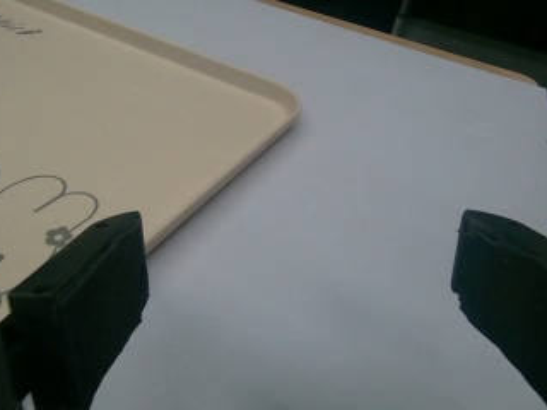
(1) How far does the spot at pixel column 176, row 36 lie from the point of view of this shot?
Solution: about 35.4 centimeters
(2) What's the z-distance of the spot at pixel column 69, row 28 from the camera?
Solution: about 32.7 centimeters
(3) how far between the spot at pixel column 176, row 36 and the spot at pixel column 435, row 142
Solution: about 25.4 centimeters
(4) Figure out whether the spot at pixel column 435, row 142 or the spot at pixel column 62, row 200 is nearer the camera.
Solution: the spot at pixel column 62, row 200
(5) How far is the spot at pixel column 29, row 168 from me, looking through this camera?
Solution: about 19.6 centimeters
